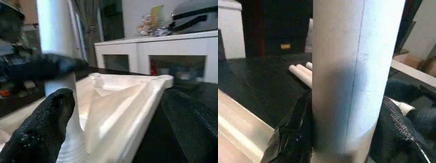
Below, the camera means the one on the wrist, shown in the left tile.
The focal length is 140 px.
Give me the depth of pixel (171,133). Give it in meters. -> Approximately 0.308 meters.
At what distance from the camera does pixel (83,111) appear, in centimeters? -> Around 40.3 centimeters.
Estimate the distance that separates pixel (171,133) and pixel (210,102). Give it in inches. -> Around 8.8 inches, point to point.
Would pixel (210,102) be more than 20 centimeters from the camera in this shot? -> yes
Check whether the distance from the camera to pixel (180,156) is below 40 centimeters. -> yes
